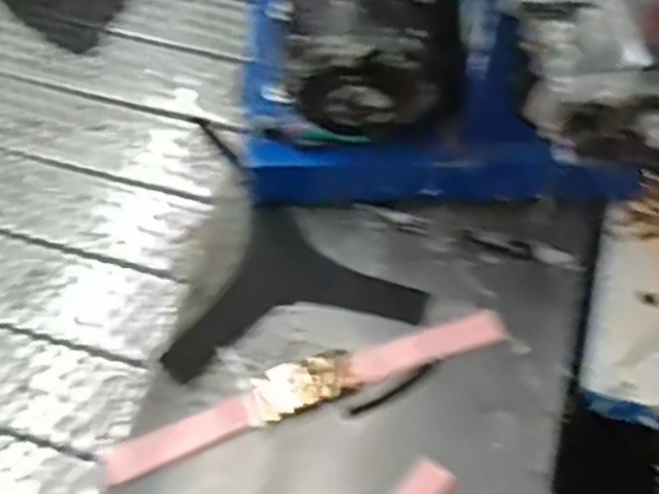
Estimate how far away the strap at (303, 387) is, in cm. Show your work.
Edge pixels: (103, 462), (495, 313)
Physical size ≈ 25.9 cm
Apparent size = √((495 − 103)² + (462 − 313)²) = 419 px
Focal length ≈ 750 px
Depth = focal length × physical size / apparent size = 750 × 25.9 / 419 = 46.4 cm
